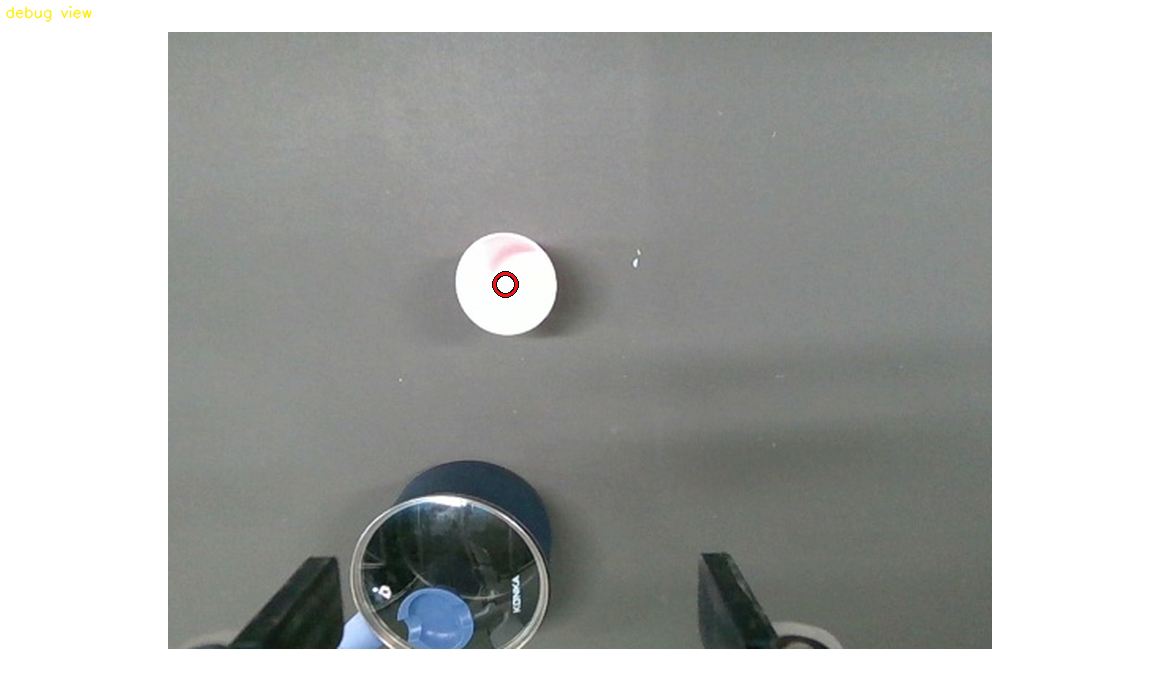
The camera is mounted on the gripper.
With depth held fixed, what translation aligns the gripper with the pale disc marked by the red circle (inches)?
left: 1.3, up: 3.8
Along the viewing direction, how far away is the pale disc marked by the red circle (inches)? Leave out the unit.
18.7
